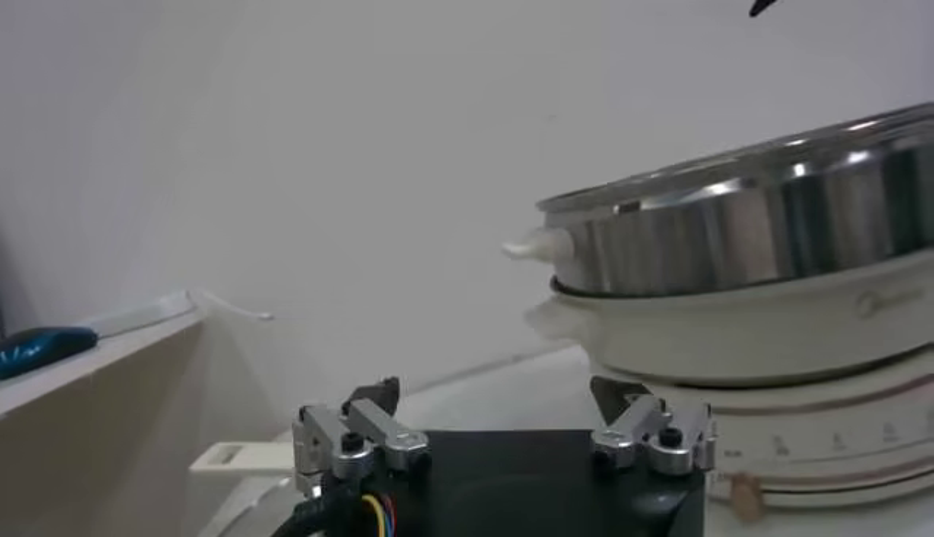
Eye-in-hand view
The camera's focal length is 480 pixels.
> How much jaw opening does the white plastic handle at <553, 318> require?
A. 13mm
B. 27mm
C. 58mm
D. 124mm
B
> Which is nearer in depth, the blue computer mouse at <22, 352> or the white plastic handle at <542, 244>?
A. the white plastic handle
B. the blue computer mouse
A
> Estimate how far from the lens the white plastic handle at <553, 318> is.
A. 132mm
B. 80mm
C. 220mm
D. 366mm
D
